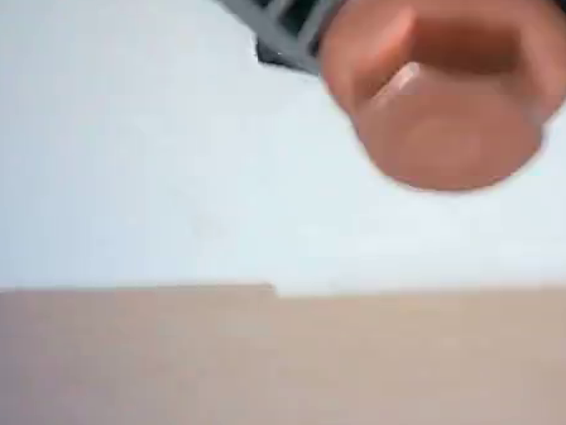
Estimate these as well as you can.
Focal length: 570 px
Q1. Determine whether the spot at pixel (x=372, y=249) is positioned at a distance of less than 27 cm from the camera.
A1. nope

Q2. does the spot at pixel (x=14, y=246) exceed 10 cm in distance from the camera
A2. yep

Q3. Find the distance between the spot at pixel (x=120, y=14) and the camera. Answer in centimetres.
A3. 34.3 cm

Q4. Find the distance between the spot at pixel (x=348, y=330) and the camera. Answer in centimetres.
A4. 37.3 cm

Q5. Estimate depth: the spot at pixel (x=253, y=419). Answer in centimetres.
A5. 38.4 cm

